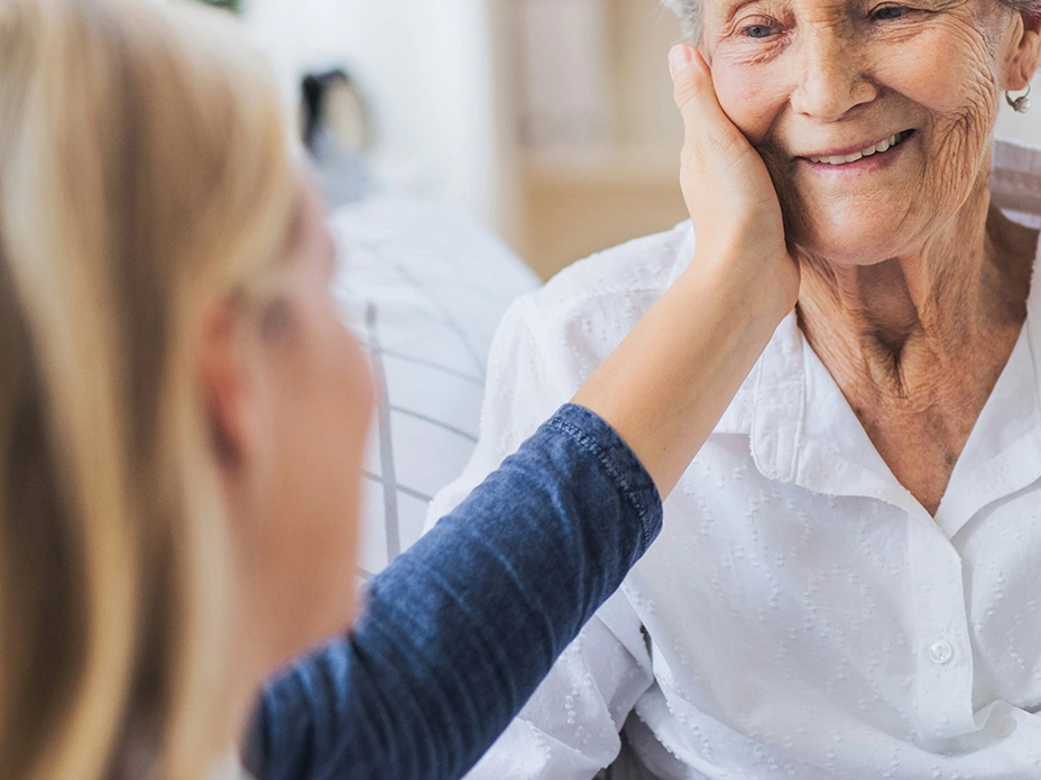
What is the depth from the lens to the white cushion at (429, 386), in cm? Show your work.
Edges: (349, 203), (382, 570)
Physical span parallel to the image plane ≈ 32.7 cm
Span in the image = √((382 - 349)² + (570 - 203)²) = 368 px
Focal length ≈ 1640 px
Depth = focal length · physical span / span in the image = 1640 · 32.7 / 368 = 145.7 cm
